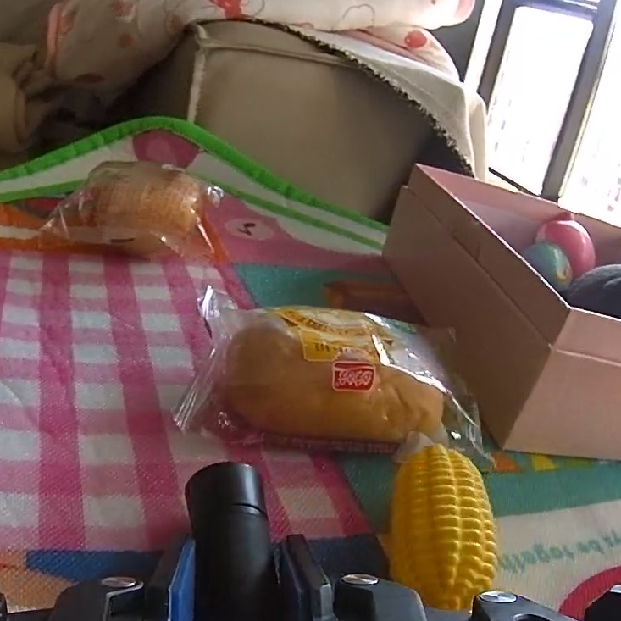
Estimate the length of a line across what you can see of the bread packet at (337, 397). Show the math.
True size ≈ 5.3 cm
Edges: (329, 449), (351, 311)
Size in pixels = √((351 − 329)² + (449 − 311)²) = 140 px
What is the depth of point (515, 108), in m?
2.719
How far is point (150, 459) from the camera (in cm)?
20.6
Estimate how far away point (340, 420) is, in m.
0.212
